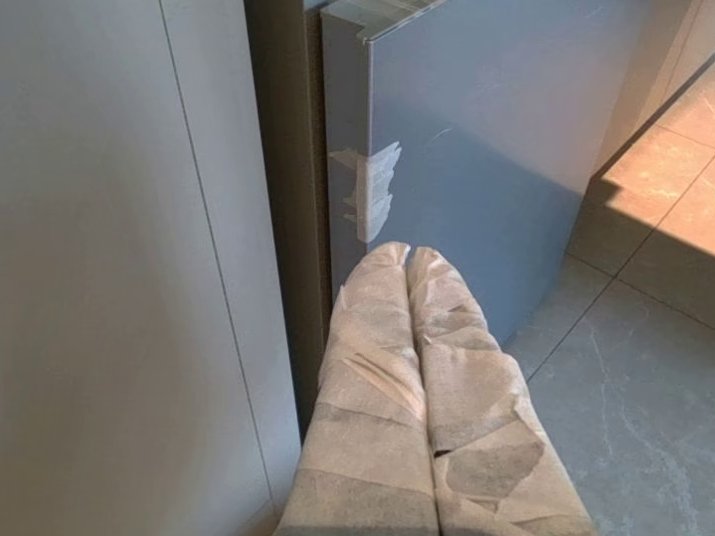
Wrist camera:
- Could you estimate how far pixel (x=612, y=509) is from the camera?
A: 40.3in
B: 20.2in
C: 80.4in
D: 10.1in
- A
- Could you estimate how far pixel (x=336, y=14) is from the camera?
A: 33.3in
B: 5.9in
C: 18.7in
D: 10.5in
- C
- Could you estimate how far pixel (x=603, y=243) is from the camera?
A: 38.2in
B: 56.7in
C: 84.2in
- B
